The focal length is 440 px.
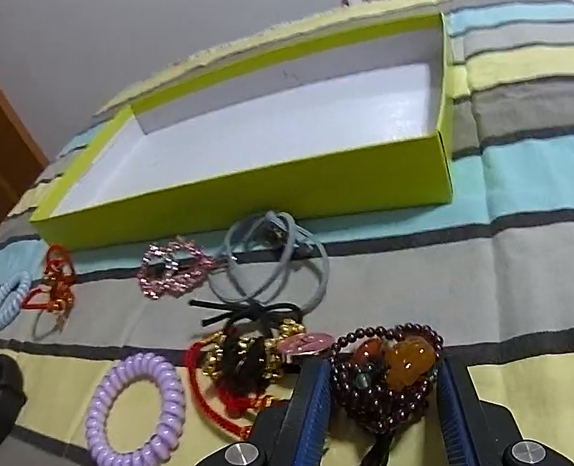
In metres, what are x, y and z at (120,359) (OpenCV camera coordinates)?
(-0.080, 0.056, 0.189)

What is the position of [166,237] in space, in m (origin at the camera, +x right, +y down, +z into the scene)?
(-0.068, 0.002, 0.242)

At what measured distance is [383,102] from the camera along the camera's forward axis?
0.812ft

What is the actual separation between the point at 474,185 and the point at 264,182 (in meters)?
0.09

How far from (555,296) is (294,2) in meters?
1.38

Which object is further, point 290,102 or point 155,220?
point 290,102

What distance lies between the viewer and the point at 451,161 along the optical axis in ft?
0.60

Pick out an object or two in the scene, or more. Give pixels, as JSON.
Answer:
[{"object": "pink bead bracelet", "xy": [171, 270]}, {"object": "red-and-gold bracelet", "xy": [239, 363]}, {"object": "dark red bead bracelet", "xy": [387, 377]}, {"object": "purple spiral hair tie", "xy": [135, 413]}]

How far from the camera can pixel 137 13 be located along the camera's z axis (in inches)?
46.73

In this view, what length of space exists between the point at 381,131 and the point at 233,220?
0.294 feet

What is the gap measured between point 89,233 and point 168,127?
14.4 centimetres

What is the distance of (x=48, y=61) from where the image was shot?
1190mm

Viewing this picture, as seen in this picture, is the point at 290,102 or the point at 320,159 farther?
the point at 290,102

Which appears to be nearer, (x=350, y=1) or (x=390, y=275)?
(x=390, y=275)

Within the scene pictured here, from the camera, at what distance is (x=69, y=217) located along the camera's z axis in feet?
0.83

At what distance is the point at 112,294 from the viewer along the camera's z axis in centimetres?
23.0

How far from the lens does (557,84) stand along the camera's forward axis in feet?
0.63

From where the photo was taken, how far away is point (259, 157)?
0.849 feet
